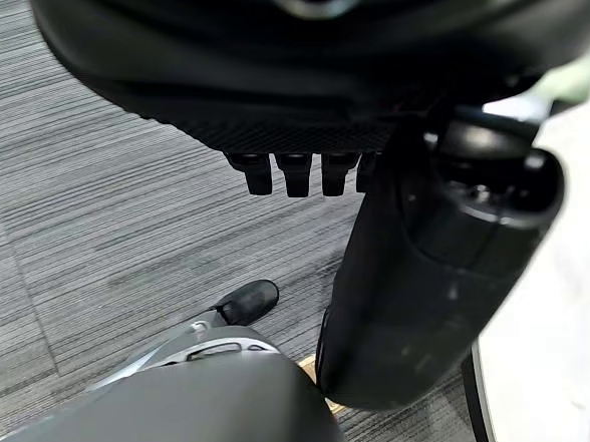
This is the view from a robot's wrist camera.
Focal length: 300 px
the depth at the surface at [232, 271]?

0.612 m

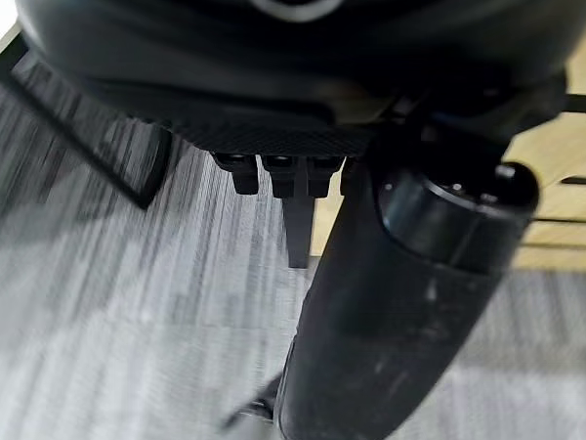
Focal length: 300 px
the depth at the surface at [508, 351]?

0.530 m

